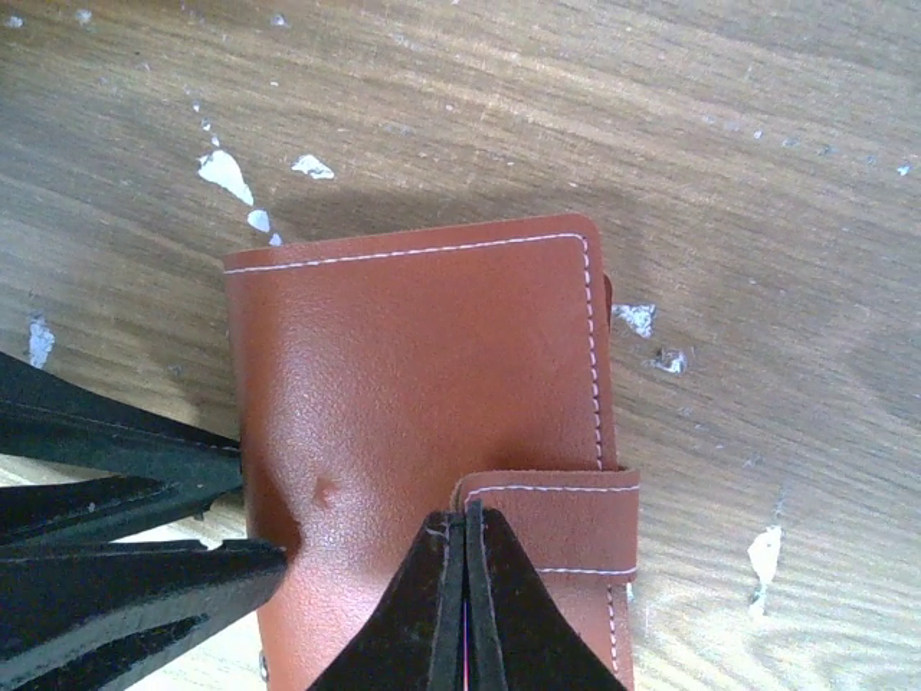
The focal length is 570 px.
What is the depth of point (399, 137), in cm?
11.5
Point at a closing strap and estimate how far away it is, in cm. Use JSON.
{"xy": [554, 518], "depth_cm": 10.0}
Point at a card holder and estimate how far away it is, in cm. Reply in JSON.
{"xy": [418, 375], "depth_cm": 10.3}
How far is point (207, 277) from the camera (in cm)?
12.2
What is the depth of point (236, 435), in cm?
12.6
